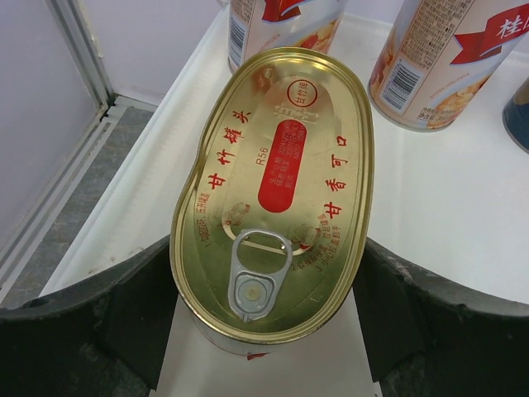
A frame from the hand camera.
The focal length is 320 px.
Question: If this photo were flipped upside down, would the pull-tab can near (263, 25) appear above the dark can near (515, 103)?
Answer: No.

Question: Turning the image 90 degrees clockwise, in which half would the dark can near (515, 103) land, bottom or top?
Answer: Bottom.

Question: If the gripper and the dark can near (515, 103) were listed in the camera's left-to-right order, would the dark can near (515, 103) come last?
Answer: Yes.

